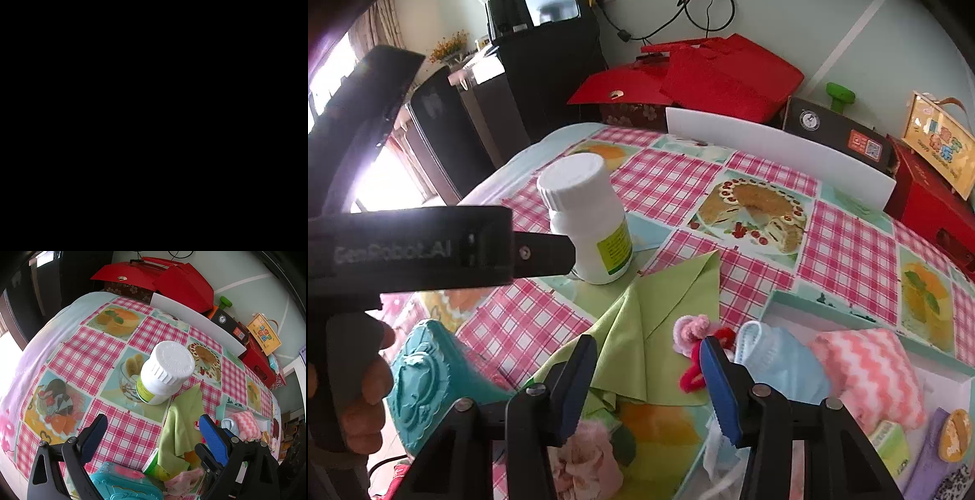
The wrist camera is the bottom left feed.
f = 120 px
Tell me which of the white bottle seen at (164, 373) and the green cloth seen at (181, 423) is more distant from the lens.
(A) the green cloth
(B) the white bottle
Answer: (A) the green cloth
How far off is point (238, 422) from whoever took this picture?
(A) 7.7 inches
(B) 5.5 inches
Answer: (A) 7.7 inches
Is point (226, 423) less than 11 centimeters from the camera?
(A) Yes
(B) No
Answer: (B) No
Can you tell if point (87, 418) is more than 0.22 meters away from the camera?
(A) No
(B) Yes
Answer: (A) No
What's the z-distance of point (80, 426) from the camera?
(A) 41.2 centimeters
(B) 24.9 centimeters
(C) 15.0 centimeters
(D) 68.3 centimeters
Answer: (C) 15.0 centimeters
